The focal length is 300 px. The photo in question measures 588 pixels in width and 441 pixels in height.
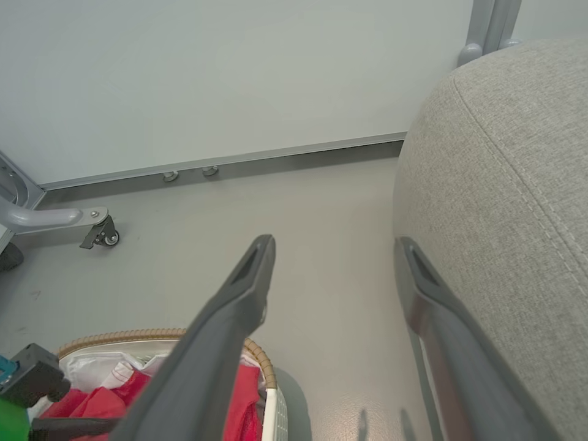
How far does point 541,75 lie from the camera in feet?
0.642

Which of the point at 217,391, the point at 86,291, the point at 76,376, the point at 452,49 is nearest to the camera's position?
the point at 217,391

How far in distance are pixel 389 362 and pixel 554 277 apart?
32.0 centimetres

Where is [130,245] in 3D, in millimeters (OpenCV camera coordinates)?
(-341, 54, 659)

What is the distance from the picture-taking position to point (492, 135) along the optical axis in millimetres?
193

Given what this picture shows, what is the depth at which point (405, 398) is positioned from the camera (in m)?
0.373

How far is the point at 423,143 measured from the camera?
0.862 feet

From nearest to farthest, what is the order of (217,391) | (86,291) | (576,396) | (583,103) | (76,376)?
1. (217,391)
2. (576,396)
3. (583,103)
4. (76,376)
5. (86,291)

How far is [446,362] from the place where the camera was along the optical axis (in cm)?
6.3

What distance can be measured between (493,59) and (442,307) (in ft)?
0.884

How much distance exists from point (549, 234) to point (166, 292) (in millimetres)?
567

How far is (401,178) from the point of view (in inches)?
12.43

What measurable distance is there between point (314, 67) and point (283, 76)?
0.055 metres

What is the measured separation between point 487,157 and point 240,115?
1.582ft

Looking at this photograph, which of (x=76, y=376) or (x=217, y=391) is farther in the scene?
(x=76, y=376)

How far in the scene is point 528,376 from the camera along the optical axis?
134mm

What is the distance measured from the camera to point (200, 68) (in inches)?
20.38

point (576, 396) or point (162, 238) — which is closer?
point (576, 396)

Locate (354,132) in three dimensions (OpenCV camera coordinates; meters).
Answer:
(0.123, -0.178, 0.604)

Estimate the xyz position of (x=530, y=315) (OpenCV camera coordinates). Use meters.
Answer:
(0.119, 0.048, 0.139)

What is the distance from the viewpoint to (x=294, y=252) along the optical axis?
1.830ft

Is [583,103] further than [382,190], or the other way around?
[382,190]

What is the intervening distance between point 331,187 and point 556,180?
1.632 feet
